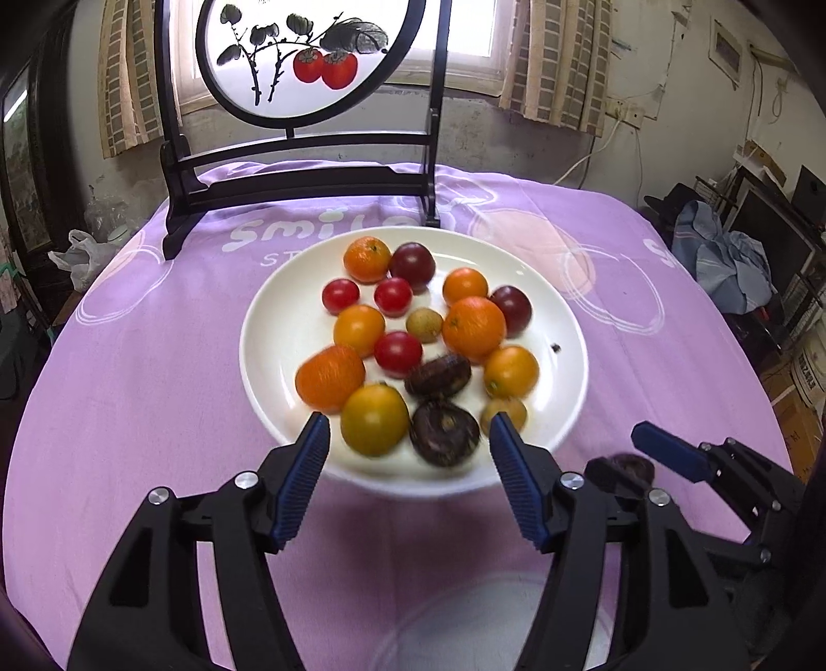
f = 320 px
Is the horizontal gap from the white plate at (288, 324) to the right edge bigger than half the image width? Format: JSON
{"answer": "yes"}
If this image were displayed mirrored, would the part of the white plate at (288, 324) show up on the right or left half? Format: JSON
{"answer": "right"}
